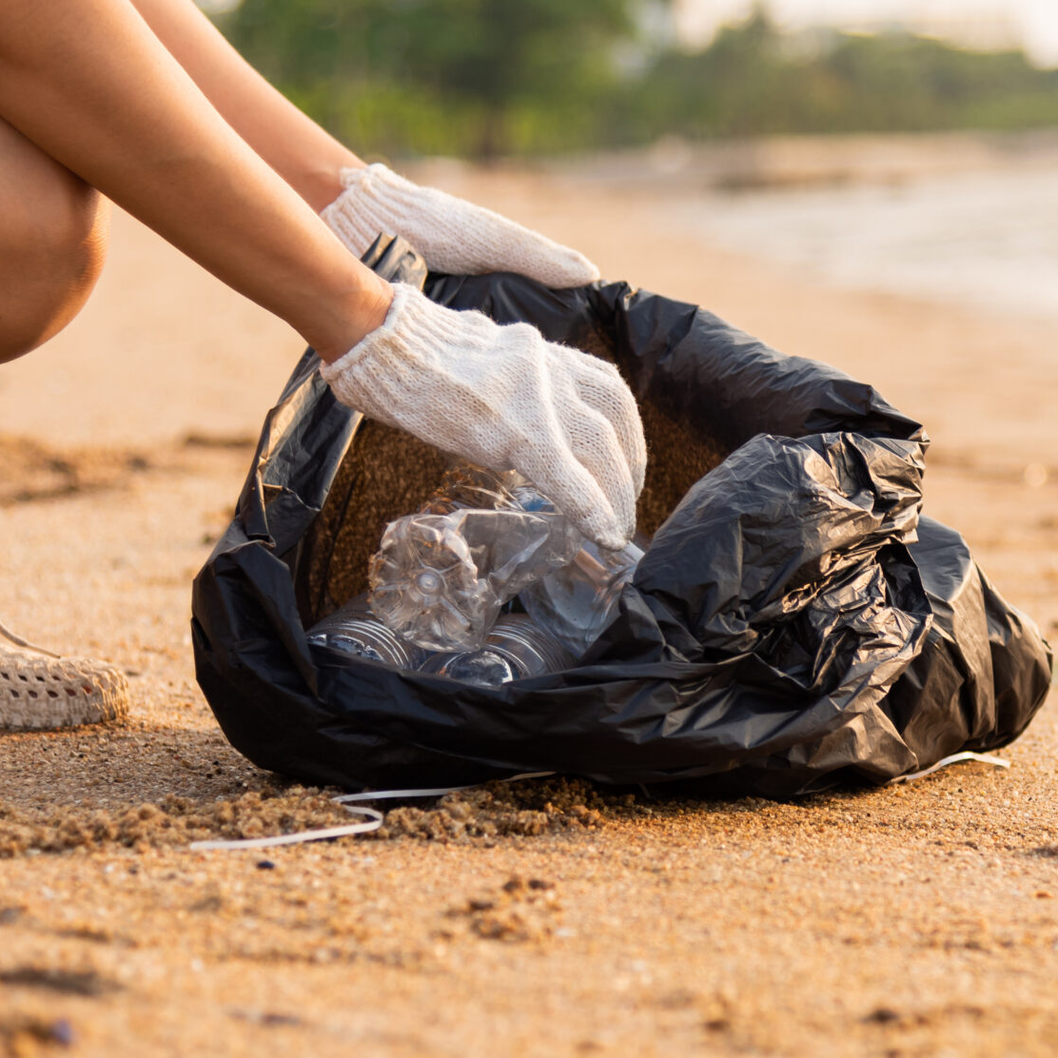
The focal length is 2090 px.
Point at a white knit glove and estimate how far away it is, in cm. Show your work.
Position in the image: (504, 405)
Opposite edges: (368, 336), (640, 476)
Size in the image = √((640 - 368)² + (476 - 336)²) = 306 px
Actual size ≈ 14.4 cm
Distance from the camera = focal length · actual size / size in the image = 2090 · 14.4 / 306 = 98.4 cm
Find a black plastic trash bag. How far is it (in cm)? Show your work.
Position in the image: (705, 620)
Opposite edges: (200, 574), (1038, 633)
Size in the image = √((1038 - 200)² + (633 - 574)²) = 840 px
Actual size ≈ 39.0 cm
Distance from the camera = focal length · actual size / size in the image = 2090 · 39.0 / 840 = 97.0 cm
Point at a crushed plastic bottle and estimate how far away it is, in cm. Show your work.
Position in the image: (466, 558)
Opposite edges: (382, 618), (547, 500)
Size in the image = √((547 - 382)² + (618 - 500)²) = 203 px
Actual size ≈ 10.7 cm
Distance from the camera = focal length · actual size / size in the image = 2090 · 10.7 / 203 = 110.2 cm
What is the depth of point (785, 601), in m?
0.954
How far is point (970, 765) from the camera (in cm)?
110.3
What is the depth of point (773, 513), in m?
0.945
